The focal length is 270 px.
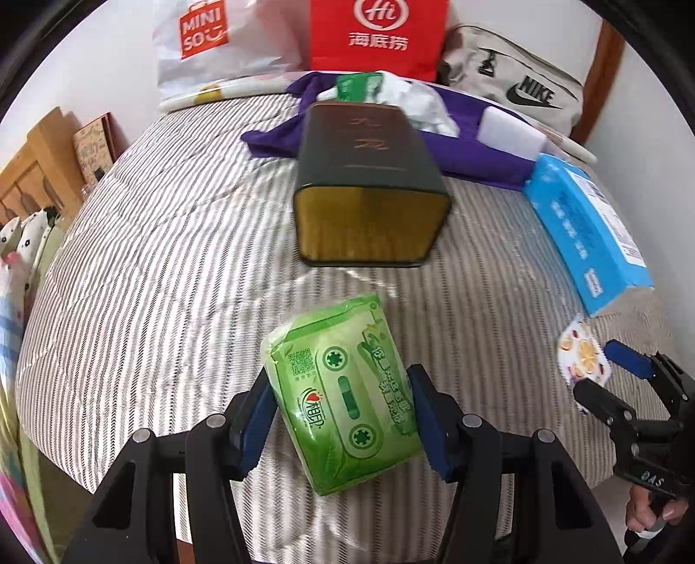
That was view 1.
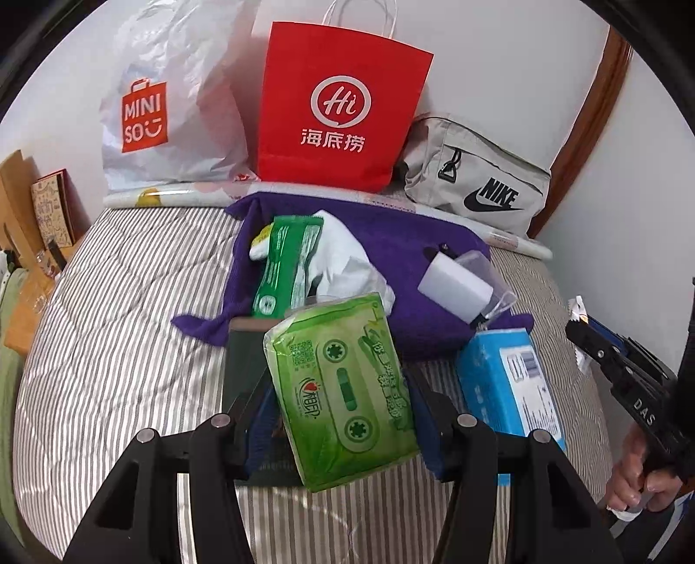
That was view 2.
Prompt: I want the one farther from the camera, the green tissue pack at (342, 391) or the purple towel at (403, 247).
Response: The purple towel

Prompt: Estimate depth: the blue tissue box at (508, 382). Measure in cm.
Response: 21.1 centimetres

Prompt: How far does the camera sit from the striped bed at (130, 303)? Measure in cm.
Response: 22.9 centimetres

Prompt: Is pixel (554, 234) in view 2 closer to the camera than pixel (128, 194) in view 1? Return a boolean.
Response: False

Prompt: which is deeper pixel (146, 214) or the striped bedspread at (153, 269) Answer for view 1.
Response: Pixel (146, 214)

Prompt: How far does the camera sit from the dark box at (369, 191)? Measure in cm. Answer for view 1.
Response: 11.4 centimetres

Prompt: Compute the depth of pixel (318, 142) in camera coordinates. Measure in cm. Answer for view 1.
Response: 12.9 centimetres

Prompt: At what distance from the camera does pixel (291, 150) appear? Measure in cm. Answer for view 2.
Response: 36.1 centimetres

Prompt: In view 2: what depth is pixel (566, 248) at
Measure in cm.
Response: 52.3 centimetres

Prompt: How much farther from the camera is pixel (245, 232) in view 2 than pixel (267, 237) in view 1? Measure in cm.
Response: 10.5 centimetres

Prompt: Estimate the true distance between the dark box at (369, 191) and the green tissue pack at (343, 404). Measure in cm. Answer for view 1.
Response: 9.1 centimetres

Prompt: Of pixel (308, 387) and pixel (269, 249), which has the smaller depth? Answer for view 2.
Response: Pixel (308, 387)

